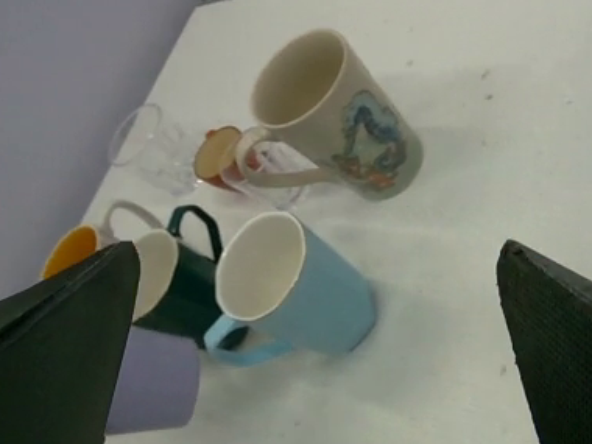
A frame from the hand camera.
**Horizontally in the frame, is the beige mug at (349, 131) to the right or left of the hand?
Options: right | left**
right

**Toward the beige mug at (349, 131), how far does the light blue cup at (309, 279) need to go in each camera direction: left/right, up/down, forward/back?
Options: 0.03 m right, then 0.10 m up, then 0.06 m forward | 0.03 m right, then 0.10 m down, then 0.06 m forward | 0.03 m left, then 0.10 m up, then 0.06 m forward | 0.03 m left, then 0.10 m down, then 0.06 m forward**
0.03 m right, then 0.10 m up, then 0.06 m forward

